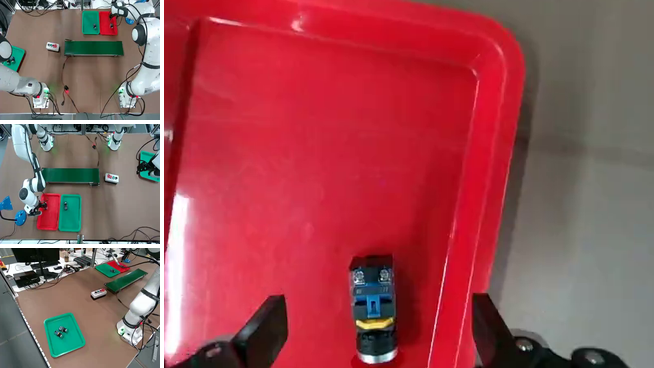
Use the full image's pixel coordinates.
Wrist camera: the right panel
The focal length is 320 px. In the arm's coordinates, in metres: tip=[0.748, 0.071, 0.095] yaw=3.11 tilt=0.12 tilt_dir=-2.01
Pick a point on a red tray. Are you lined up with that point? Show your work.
Red tray: at (496, 152)
Going straight down, the gripper lands at: (382, 268)
Gap right in the image ≈ 0.077 m
Gap up in the image ≈ 0.076 m
Image right, in the arm's axes = (cos(yaw), sin(yaw)) = (cos(3.11), sin(3.11)) = (-1.000, 0.032)
Image up, in the arm's axes = (-sin(yaw), cos(yaw)) = (-0.032, -1.000)
Move = gap right × image right + gap up × image up = 0.077 × (-1.000, 0.032) + 0.076 × (-0.032, -1.000) = (-0.079, -0.074) m
Target = tip + move = (0.748, 0.071) + (-0.079, -0.074) = (0.669, -0.003) m
Length of the move = √((-0.079)² + (-0.074)²) = 0.108 m
Lined up (within 0.02 m)? 0.108 ≥ 0.02, so no
